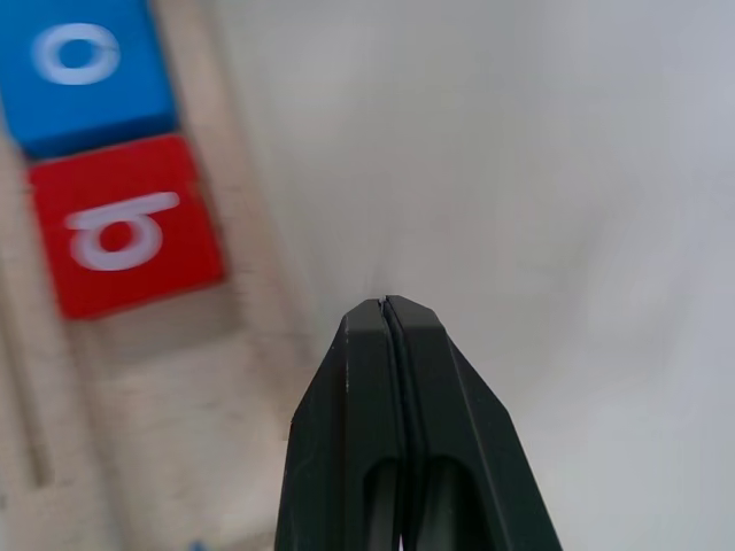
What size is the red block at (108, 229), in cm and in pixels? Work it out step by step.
Actual size ≈ 3.0 cm
Endpoints: (45, 246), (203, 205)
Size in pixels = √((203 - 45)² + (246 - 205)²) = 163 px
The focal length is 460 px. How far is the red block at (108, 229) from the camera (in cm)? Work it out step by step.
Distance from the camera = focal length × actual size / size in pixels = 460 × 3.0 / 163 = 8.5 cm
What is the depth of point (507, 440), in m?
0.063
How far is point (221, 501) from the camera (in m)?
0.093
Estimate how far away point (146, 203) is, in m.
0.088
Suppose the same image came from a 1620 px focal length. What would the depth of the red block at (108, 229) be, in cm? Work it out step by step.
Distance from the camera = focal length × actual size / size in pixels = 1620 × 3.0 / 163 = 29.8 cm
